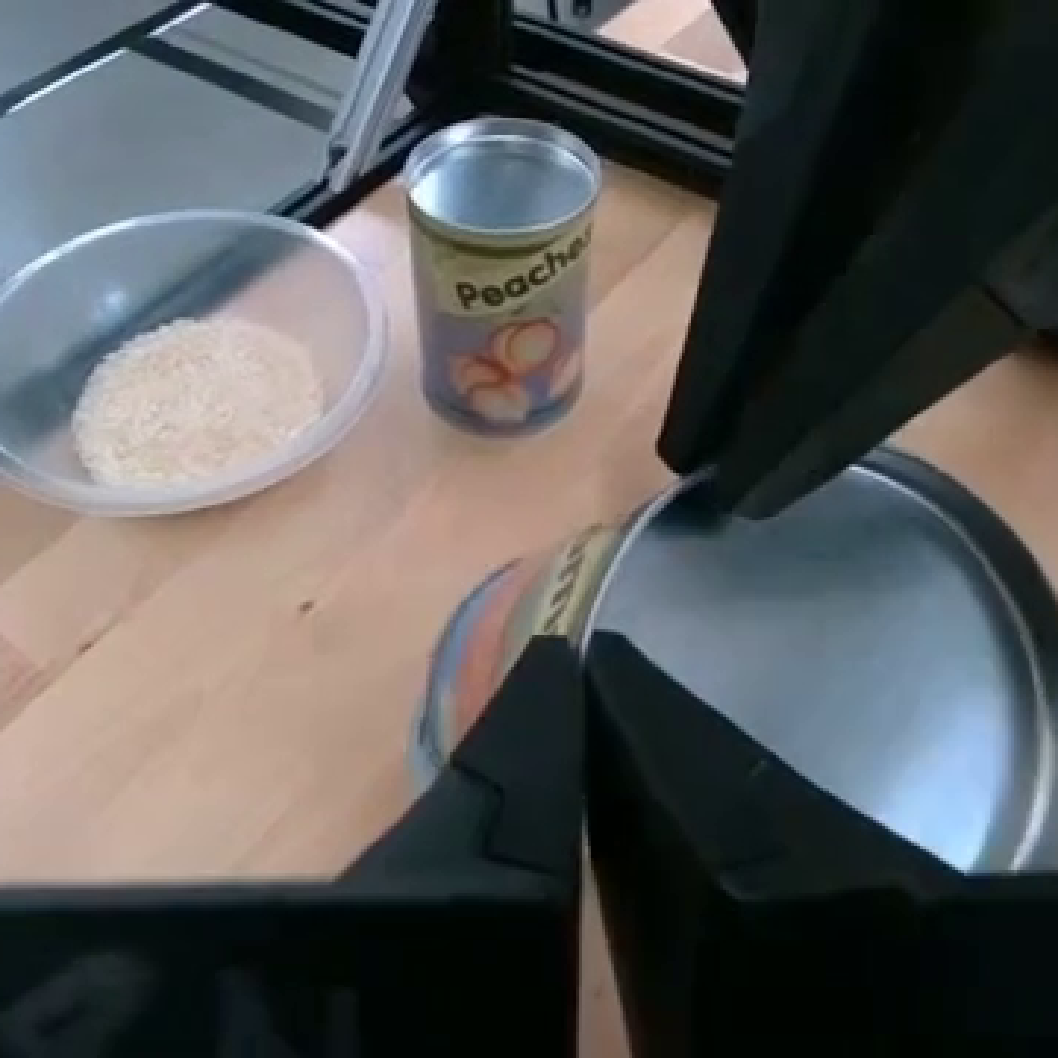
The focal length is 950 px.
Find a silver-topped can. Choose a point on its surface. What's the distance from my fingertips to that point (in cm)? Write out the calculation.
Where the fingertips would meet: pixel (587, 689), depth ≈ 10.9 cm
Silver-topped can: pixel (501, 174), depth ≈ 32.9 cm
Forward = object depth - fingertip depth = 32.9 - 10.9 = 22.0 cm
Right of the fingertips ≈ -0.8 cm
Down from the fingertips ≈ -14.1 cm
Total distance = √(forward² + right² + down²) = √(22.0² + (-0.8)² + (-14.1)²) = 26.1 cm
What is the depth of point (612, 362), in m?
0.409
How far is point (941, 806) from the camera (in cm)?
12.9
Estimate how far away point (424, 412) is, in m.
0.392
